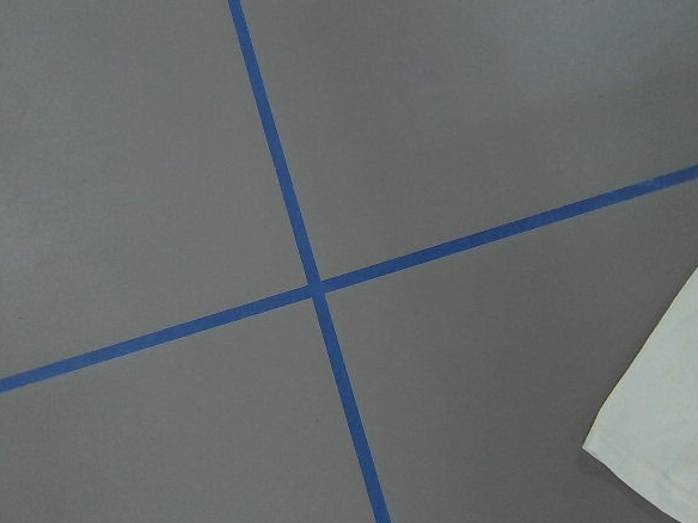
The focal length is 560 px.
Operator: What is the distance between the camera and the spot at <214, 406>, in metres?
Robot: 0.409 metres.
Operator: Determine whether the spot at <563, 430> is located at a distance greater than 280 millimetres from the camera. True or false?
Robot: true
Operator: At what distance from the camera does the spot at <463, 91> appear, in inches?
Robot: 17.4 inches or so.
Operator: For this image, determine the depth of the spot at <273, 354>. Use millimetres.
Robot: Somewhere near 413 millimetres.
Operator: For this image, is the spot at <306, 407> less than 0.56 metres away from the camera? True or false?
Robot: true
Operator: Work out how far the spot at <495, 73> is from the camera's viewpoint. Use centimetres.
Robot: Its depth is about 44.3 centimetres.
